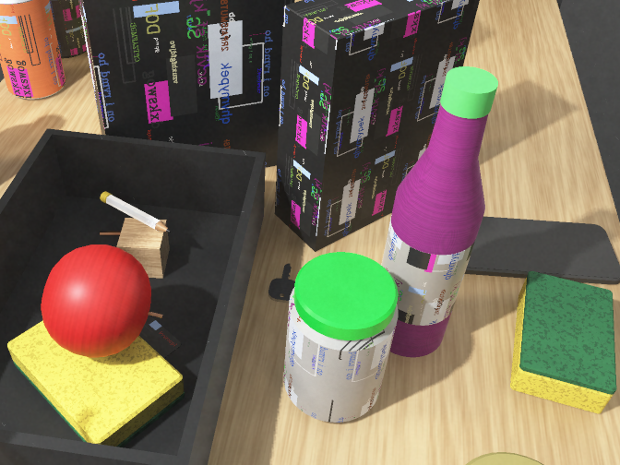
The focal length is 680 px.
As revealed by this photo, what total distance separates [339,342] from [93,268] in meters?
0.167

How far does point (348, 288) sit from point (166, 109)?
27.3cm

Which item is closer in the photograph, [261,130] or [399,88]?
[399,88]

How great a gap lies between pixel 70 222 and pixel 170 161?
0.366ft

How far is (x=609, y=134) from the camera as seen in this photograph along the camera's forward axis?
2.261 m

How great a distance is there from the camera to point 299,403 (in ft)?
1.605

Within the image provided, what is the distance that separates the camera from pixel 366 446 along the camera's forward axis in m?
0.483

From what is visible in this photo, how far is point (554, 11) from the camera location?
101.1 centimetres

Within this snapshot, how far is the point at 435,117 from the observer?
2.013ft

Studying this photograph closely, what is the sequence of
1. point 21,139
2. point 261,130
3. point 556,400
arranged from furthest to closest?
point 21,139, point 261,130, point 556,400

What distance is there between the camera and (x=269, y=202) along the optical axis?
665 mm

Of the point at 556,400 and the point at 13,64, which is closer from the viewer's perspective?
the point at 556,400

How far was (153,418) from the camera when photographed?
47.5cm

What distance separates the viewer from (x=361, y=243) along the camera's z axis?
63.2cm

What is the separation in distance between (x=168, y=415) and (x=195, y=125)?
27.7 centimetres

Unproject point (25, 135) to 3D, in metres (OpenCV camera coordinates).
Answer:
(-0.306, -0.105, 0.718)

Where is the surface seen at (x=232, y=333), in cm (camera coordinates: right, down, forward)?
(-5.9, 7.7, 51.8)
